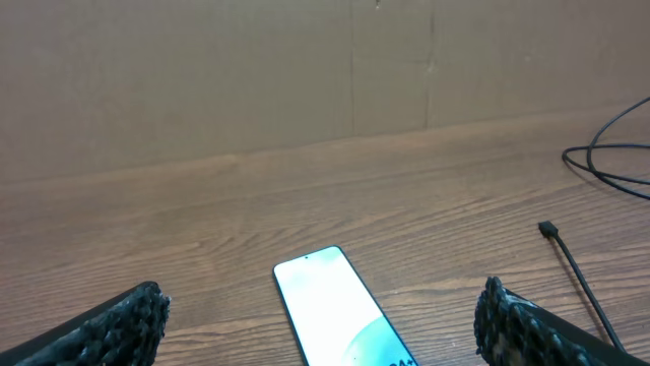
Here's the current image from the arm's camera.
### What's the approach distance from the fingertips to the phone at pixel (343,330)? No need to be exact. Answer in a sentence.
To be level with the phone at pixel (343,330), the gripper must still advance 12 cm.

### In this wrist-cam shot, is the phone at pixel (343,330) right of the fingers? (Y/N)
Y

